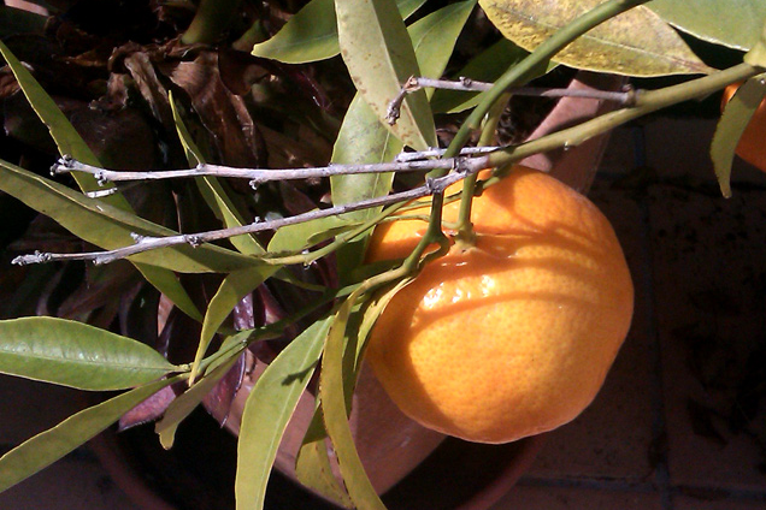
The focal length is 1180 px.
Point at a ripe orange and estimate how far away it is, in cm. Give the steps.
Location: (505, 314)
Edges: (413, 417), (599, 211)
Apparent size = √((599 − 413)² + (417 − 211)²) = 278 px
Physical size ≈ 7.4 cm
Depth = focal length × physical size / apparent size = 1180 × 7.4 / 278 = 31.4 cm
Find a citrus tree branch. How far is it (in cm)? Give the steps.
Location: (258, 225)
Edges: (12, 261), (485, 164)
Apparent size = √((485 − 12)² + (261 − 164)²) = 483 px
Physical size ≈ 10.2 cm
Depth = focal length × physical size / apparent size = 1180 × 10.2 / 483 = 24.9 cm
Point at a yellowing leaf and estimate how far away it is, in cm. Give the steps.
Location: (602, 41)
Edges: (479, 3), (711, 70)
Apparent size = √((711 − 479)² + (70 − 3)²) = 241 px
Physical size ≈ 5.6 cm
Depth = focal length × physical size / apparent size = 1180 × 5.6 / 241 = 27.4 cm
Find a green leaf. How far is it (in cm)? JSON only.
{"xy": [87, 156], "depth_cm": 31.3}
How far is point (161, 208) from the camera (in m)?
0.401
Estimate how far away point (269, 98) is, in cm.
41.4
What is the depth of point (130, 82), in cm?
39.2
